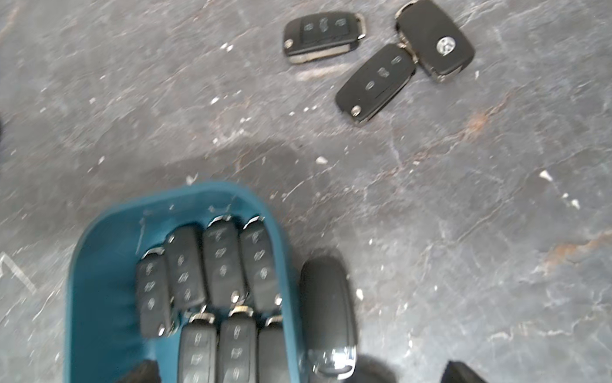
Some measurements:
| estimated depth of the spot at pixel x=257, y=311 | 22.4 cm. |
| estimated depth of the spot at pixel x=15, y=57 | 37.4 cm. |
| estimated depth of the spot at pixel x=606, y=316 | 18.4 cm. |
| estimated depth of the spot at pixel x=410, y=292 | 21.3 cm. |
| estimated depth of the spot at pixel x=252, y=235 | 23.2 cm. |
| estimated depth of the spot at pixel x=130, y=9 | 33.8 cm. |
